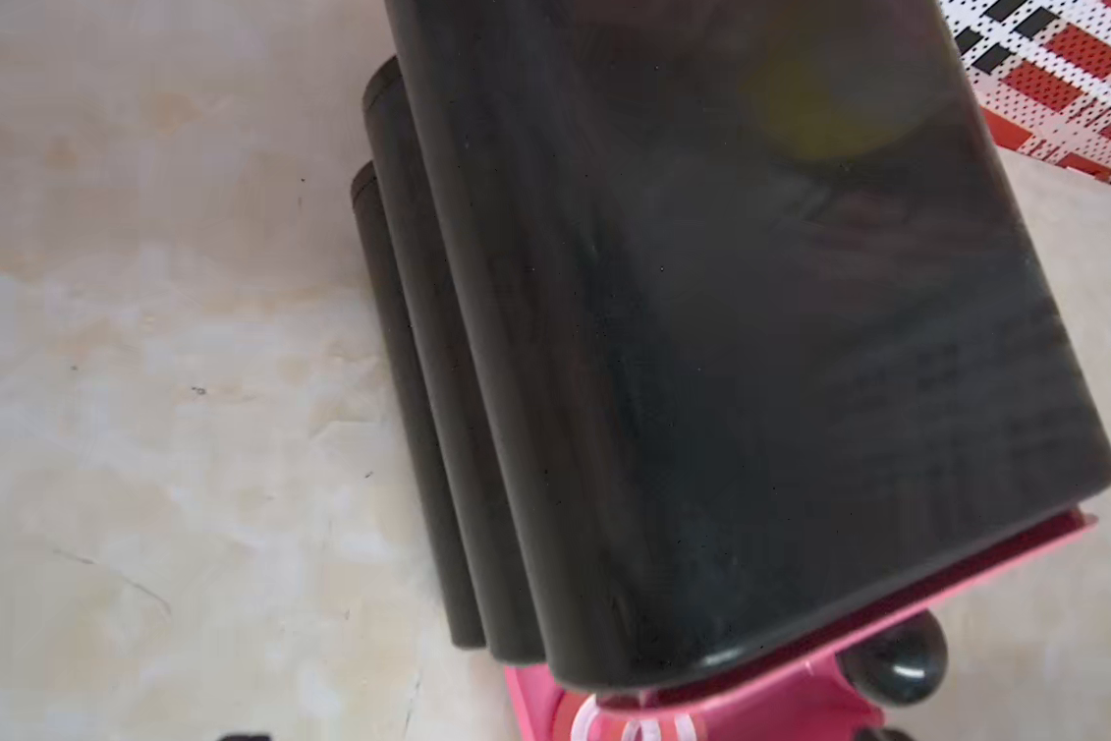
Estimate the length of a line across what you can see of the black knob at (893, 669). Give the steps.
True size ≈ 2.8 cm
Endpoints: (854, 689), (946, 643)
Size in the image = √((946 − 854)² + (689 − 643)²) = 103 px
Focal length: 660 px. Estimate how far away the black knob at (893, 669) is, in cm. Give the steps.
Distance = focal length × true size / size in the image = 660 × 2.8 / 103 = 17.9 cm
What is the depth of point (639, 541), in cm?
14.5
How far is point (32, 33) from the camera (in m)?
0.293
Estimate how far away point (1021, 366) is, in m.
0.192
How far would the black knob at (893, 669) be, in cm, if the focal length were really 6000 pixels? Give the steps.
Distance = focal length × true size / size in the image = 6000 × 2.8 / 103 = 163.1 cm
